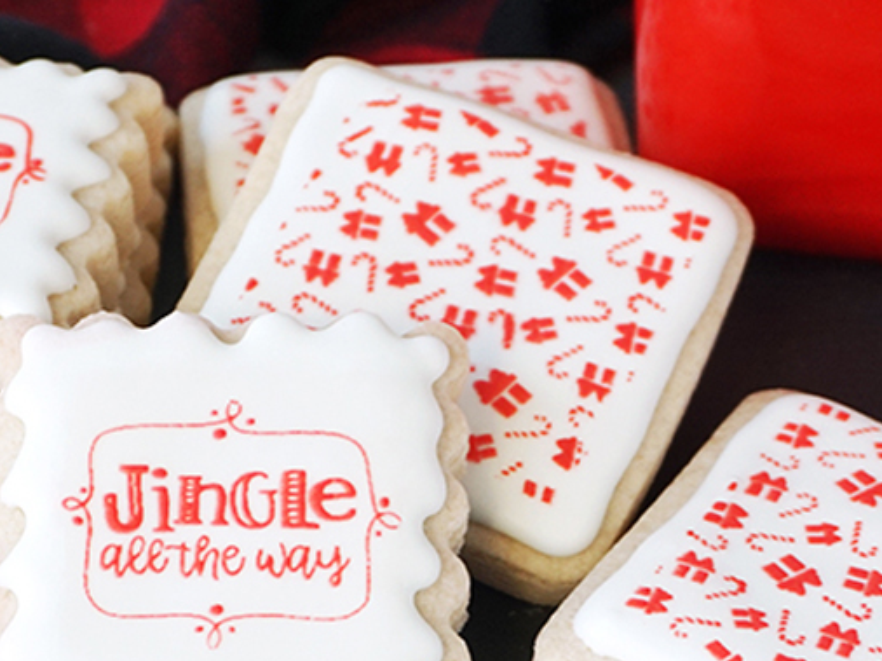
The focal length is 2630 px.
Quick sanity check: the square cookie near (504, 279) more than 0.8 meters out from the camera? No
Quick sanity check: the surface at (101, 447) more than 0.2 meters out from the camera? Yes
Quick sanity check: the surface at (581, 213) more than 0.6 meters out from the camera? No
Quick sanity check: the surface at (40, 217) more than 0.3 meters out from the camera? Yes
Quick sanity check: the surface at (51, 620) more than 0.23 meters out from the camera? Yes
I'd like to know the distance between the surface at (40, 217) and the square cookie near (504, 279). Approximately 6.9 centimeters.
